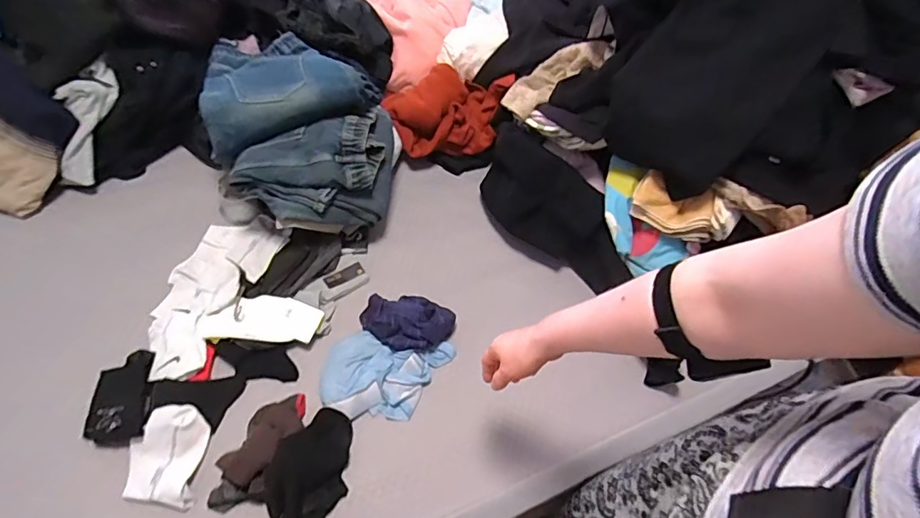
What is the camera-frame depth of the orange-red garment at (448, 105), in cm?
113.5
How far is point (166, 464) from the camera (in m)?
0.764
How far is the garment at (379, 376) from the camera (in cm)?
89.3
